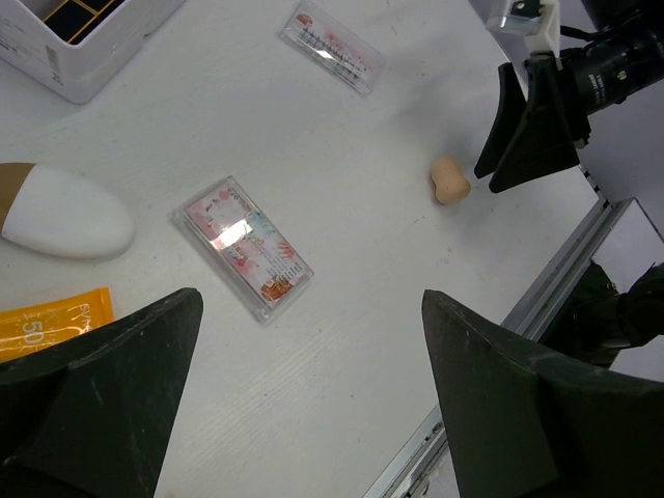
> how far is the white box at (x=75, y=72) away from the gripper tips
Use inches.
10 inches.
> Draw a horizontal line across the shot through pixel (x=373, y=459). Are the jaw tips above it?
Yes.
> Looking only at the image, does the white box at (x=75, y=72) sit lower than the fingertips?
No.
